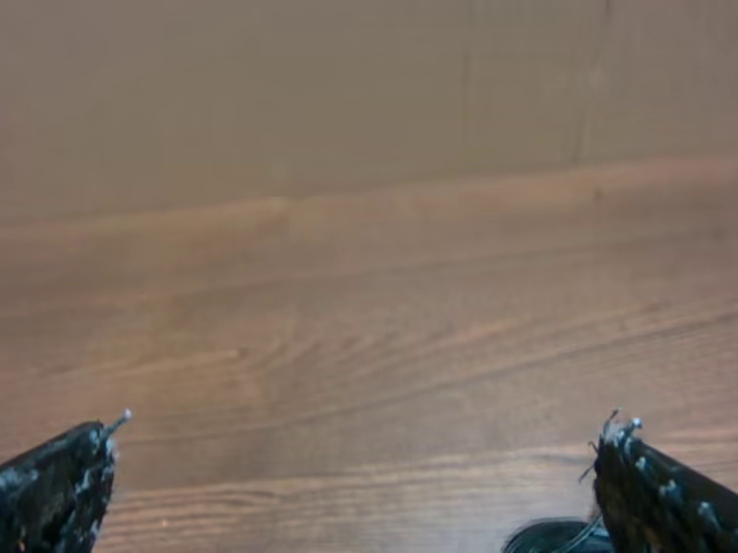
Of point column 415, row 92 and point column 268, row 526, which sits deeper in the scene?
point column 415, row 92
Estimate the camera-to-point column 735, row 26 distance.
approximately 0.552 meters
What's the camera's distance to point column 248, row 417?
approximately 0.376 meters
